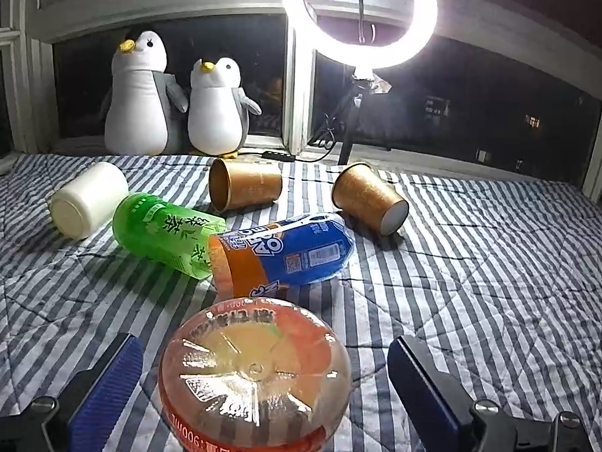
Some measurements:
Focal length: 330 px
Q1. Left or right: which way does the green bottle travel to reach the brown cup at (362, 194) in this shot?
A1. right

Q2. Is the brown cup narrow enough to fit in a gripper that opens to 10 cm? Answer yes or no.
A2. yes

